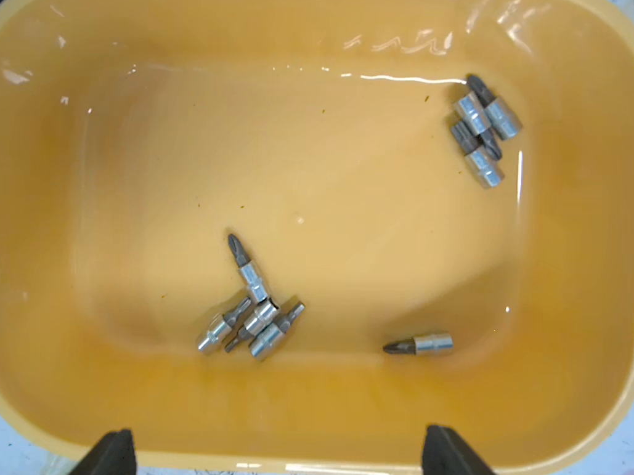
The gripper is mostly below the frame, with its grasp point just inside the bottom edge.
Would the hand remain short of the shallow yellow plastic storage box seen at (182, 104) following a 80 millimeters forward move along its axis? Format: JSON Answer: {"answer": true}
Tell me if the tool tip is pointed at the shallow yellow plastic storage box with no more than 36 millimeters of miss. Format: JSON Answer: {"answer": false}
